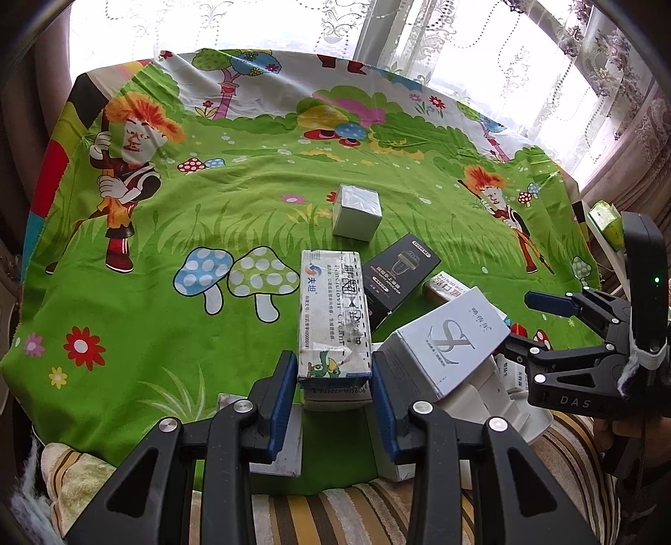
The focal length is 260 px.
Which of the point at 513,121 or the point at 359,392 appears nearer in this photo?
the point at 359,392

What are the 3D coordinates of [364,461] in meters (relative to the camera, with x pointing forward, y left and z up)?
(0.143, -0.022, -0.113)

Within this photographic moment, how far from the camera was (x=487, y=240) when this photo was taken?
32.3 centimetres

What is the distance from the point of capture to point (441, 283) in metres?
0.223

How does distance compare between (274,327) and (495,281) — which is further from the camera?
(495,281)

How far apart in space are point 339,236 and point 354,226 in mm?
20

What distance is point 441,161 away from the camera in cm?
41.5

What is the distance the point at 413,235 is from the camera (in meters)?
0.215

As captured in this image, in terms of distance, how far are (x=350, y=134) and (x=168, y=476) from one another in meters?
0.474

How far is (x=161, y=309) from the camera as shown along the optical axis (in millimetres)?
160

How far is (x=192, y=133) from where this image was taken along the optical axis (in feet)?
0.911

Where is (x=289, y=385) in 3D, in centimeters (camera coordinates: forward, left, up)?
(9.9, 1.7, -3.9)

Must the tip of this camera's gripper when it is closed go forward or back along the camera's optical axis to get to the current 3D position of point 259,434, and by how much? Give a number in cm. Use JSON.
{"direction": "back", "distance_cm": 5.9}

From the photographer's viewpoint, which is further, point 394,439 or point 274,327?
point 274,327

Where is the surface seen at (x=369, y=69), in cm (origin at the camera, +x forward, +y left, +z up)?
(38.9, -8.0, 46.0)

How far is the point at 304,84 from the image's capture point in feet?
1.191

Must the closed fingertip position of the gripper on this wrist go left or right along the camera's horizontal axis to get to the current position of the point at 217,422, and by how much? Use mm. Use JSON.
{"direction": "left", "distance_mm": 36}

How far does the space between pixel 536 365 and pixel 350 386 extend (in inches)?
4.74

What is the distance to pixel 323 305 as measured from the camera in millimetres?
126

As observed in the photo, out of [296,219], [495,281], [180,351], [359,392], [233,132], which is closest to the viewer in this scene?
[359,392]

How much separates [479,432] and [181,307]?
192 millimetres

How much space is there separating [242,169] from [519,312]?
1.259 feet

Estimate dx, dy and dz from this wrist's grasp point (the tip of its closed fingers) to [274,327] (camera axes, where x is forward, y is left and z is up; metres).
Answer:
(0.052, 0.041, 0.008)

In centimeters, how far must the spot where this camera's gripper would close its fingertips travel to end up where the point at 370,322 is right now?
6.1

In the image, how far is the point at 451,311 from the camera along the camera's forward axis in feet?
0.456

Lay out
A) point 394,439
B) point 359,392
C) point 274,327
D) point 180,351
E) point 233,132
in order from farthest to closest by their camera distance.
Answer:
point 233,132 > point 274,327 > point 180,351 > point 359,392 > point 394,439

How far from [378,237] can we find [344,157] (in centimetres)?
17.1
